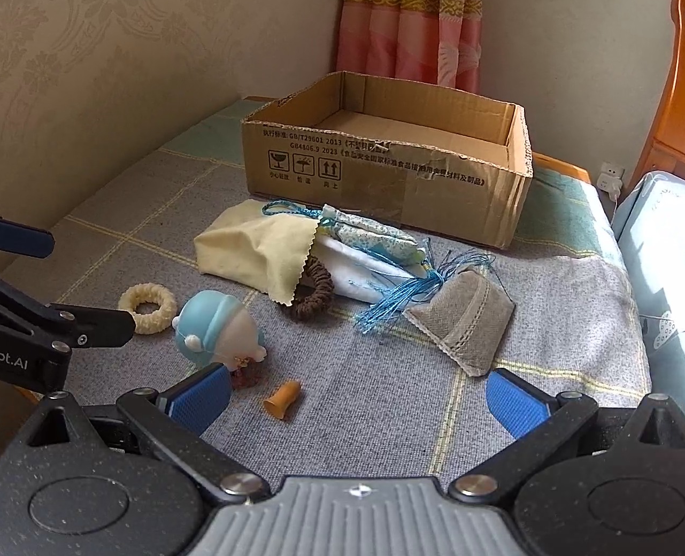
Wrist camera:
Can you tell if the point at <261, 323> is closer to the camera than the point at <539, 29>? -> Yes
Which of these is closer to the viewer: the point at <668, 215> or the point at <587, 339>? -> The point at <587, 339>
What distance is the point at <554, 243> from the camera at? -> 33.9 cm
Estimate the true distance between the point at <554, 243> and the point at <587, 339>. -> 11.9 cm
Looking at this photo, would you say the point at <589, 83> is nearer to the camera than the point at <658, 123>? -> No
